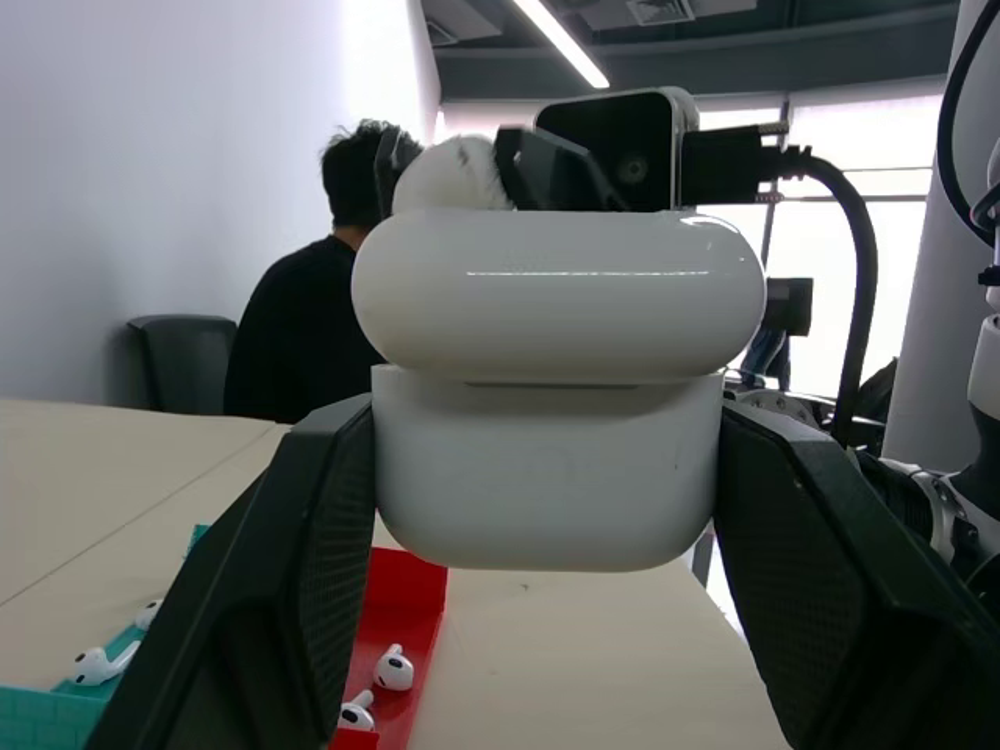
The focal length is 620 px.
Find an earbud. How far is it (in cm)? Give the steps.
Position in the image: (394, 671)
Endpoints: (392, 690), (398, 643)
Apparent size = √((398 - 392)² + (690 - 643)²) = 47 px
Real size ≈ 2.3 cm
Depth = focal length · real size / apparent size = 620 · 2.3 / 47 = 30.3 cm
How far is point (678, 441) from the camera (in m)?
0.08
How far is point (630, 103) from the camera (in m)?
0.19
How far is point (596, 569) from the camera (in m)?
0.09
